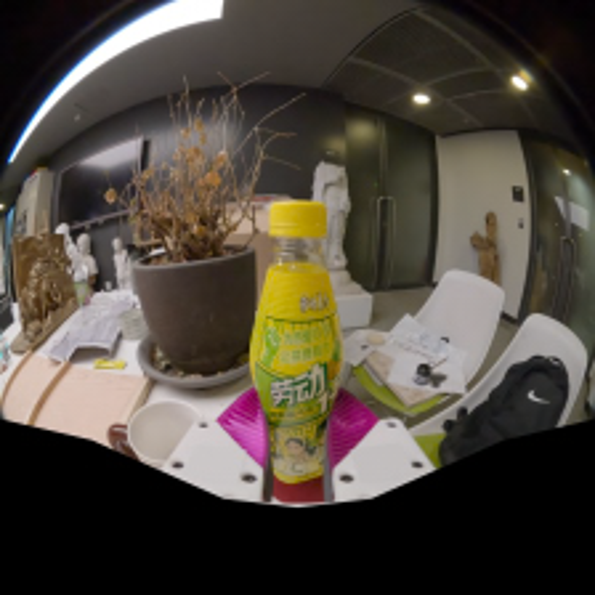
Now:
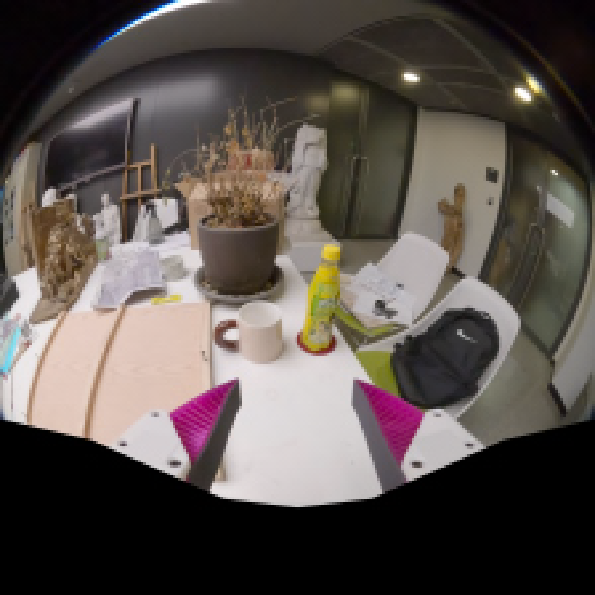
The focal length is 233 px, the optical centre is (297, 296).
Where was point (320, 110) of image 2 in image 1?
[336, 149]
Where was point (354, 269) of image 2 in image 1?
[389, 325]
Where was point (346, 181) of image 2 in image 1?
[373, 227]
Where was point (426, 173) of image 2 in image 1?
[454, 208]
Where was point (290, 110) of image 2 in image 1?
[306, 151]
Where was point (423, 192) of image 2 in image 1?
[454, 229]
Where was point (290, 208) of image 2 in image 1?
hidden
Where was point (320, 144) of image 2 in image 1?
[340, 184]
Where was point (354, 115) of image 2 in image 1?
[374, 154]
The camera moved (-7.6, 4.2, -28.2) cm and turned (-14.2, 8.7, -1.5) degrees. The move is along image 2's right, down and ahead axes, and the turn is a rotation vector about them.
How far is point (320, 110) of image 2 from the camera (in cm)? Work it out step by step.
Match in image 1: (336, 149)
Lens distortion: too large to triangulate
Depth: about 217.4 cm
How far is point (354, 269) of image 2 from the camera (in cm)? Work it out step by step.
Match in image 1: (389, 325)
Lens distortion: small
With the camera's turn undone = (389, 325) rotated by (14.2, -8.7, 1.5) degrees = (350, 269)
Disparity in x = 350 - 354 = -4 px, too small to triangulate
Depth: about 267.1 cm
